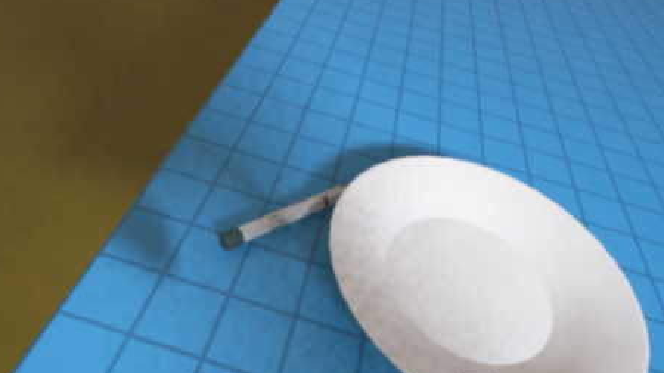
The Euclidean distance from the spot at <109, 81> to the plate at <489, 289> measures 1.52 m.
For the spot at <530, 168> versus the plate at <489, 289>, closer to the camera is the plate at <489, 289>.
In the real scene, the pencil at <279, 218> and the spot at <70, 241> are separated by 0.95 m, point to point.
The camera's distance to the pencil at <279, 218> comes out to 0.26 m.
The spot at <109, 81> is at a depth of 1.45 m.
